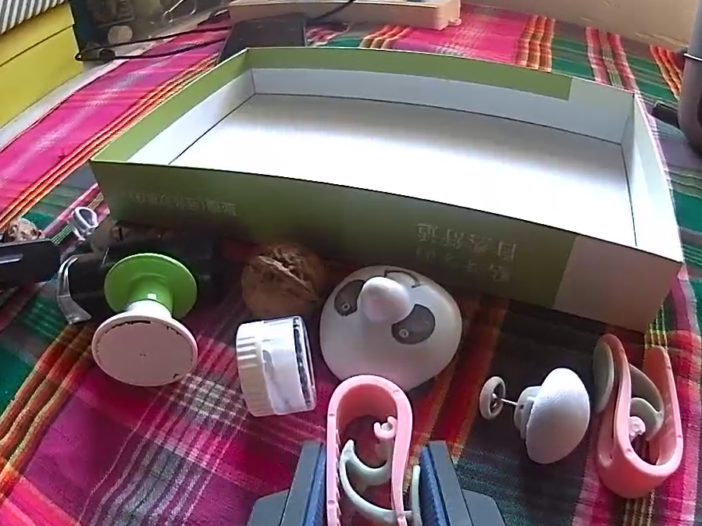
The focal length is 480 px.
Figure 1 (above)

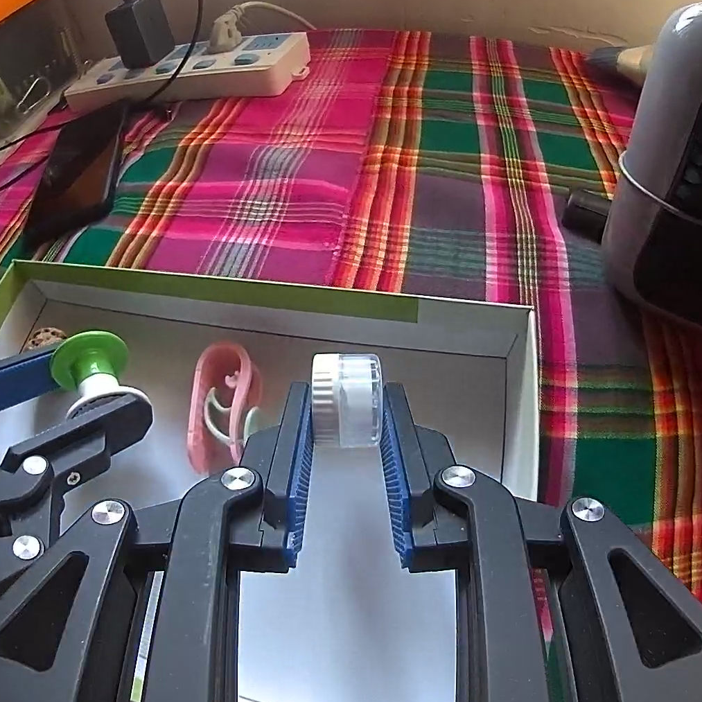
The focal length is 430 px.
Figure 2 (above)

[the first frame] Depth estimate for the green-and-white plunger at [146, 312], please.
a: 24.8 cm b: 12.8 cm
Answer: b
